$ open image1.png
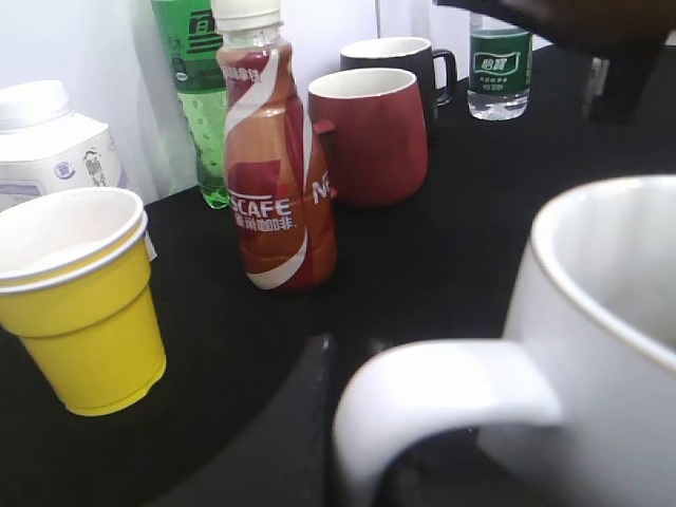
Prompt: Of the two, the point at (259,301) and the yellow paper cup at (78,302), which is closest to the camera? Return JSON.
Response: {"value": "yellow paper cup at (78,302)"}

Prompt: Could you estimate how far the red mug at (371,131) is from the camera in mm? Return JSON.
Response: {"value_mm": 346}

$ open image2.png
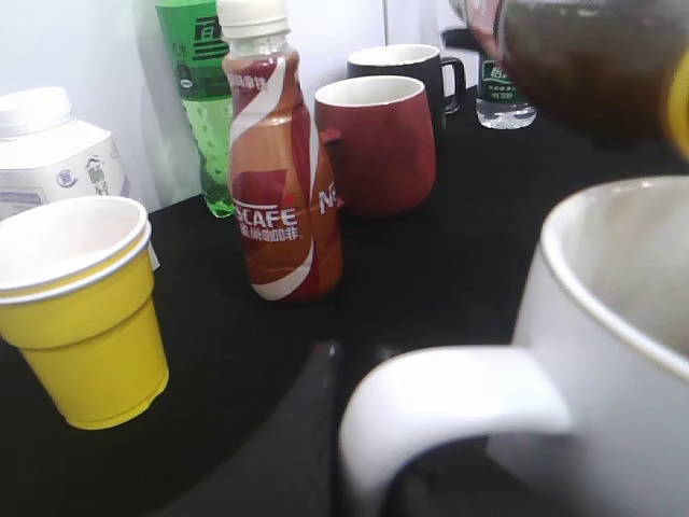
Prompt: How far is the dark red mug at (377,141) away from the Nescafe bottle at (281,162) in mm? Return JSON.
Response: {"value_mm": 107}

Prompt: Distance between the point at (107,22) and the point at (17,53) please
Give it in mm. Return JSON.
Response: {"value_mm": 61}

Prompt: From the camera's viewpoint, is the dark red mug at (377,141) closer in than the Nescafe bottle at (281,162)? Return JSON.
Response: {"value": false}

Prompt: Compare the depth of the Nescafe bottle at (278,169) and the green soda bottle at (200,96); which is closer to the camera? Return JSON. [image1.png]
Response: {"value": "Nescafe bottle"}

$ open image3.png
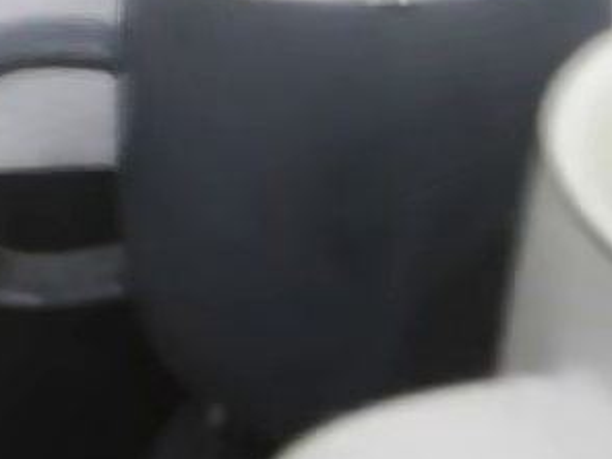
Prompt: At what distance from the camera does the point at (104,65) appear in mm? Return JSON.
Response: {"value_mm": 167}

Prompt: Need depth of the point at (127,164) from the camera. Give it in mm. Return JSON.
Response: {"value_mm": 168}

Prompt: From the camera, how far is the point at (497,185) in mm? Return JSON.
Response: {"value_mm": 149}

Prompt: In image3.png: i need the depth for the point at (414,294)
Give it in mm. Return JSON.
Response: {"value_mm": 152}

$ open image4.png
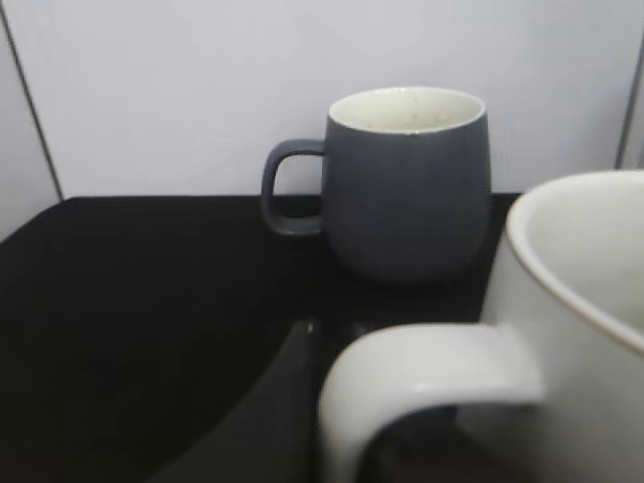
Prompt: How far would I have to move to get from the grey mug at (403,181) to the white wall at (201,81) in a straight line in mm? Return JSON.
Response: {"value_mm": 180}

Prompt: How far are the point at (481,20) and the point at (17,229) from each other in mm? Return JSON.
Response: {"value_mm": 324}

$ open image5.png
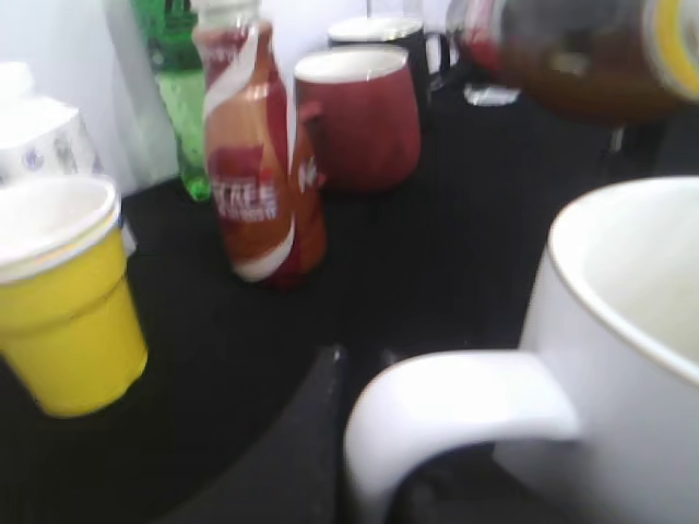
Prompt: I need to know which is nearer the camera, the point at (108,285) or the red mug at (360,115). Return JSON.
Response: {"value": "point at (108,285)"}

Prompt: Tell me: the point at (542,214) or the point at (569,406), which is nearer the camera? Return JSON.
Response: {"value": "point at (569,406)"}

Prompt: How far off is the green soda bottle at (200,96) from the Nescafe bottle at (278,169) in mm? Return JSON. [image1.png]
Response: {"value_mm": 127}

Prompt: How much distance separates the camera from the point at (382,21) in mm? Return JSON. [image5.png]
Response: {"value_mm": 485}

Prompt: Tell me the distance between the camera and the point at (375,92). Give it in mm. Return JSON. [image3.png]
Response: {"value_mm": 139}

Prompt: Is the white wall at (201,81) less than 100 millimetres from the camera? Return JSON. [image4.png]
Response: {"value": false}

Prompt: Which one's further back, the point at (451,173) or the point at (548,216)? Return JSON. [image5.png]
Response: {"value": "point at (451,173)"}

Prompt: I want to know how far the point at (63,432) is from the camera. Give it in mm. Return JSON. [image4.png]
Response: {"value_mm": 183}

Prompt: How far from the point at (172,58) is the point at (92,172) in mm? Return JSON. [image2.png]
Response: {"value_mm": 107}

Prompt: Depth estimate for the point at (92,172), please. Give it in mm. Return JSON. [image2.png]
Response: {"value_mm": 289}

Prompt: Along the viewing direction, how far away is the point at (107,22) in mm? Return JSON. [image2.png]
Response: {"value_mm": 365}

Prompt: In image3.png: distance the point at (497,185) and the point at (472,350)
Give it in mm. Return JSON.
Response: {"value_mm": 27}

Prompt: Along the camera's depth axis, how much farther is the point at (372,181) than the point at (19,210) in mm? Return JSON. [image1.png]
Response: {"value_mm": 127}

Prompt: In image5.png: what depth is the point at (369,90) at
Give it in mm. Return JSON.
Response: {"value_mm": 336}

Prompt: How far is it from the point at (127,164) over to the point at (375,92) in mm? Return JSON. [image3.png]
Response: {"value_mm": 50}

